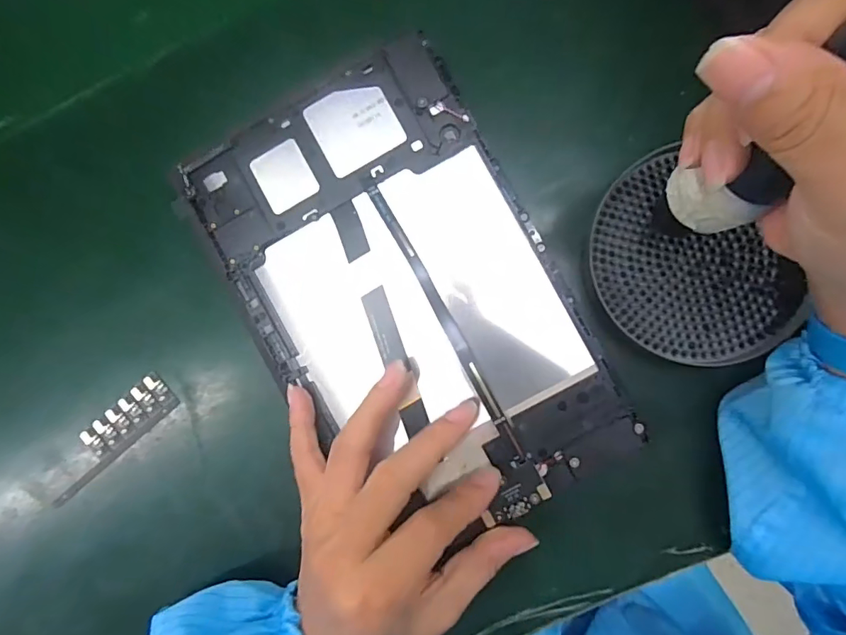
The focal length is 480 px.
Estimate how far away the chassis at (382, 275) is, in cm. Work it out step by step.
Opposite edges: (289, 101), (525, 514)
Physical span ≈ 24.2 cm
Apparent span = √((525 − 289)² + (514 − 101)²) = 476 px
Depth = focal length × physical span ÷ apparent span = 480 × 24.2 ÷ 476 = 24.4 cm
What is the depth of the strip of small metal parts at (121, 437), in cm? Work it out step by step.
Opposite edges: (52, 504), (176, 395)
Physical span ≈ 9.7 cm
Apparent span = √((176 − 52)² + (504 − 395)²) = 165 px
Depth = focal length × physical span ÷ apparent span = 480 × 9.7 ÷ 165 = 28.2 cm
